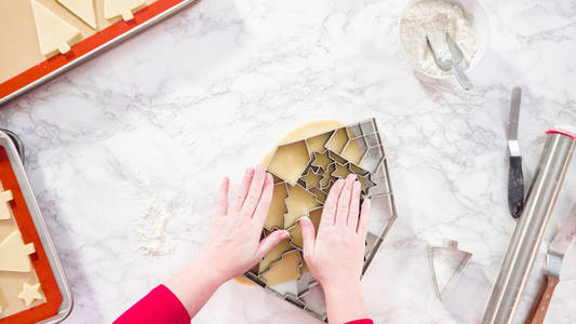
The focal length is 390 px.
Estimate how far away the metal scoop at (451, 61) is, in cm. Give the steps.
Edges: (426, 35), (471, 88)
Actual span parallel to the image plane: about 12.2 cm
Span in pixels = sqrt((471 - 426)^2 + (88 - 35)^2) = 70 px
Depth = focal length * actual span / span in pixels = 390 * 12.2 / 70 = 68.0 cm
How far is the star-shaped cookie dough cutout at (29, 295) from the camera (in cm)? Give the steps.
Edges: (17, 296), (44, 296)
Actual span parallel to the image plane: about 4.2 cm
Span in pixels = 44 - 17 = 27 px
Depth = focal length * actual span / span in pixels = 390 * 4.2 / 27 = 60.7 cm
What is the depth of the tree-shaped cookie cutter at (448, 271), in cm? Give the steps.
Edges: (469, 252), (437, 297)
Actual span parallel to the image plane: about 10.1 cm
Span in pixels = sqrt((469 - 437)^2 + (297 - 252)^2) = 55 px
Depth = focal length * actual span / span in pixels = 390 * 10.1 / 55 = 71.6 cm
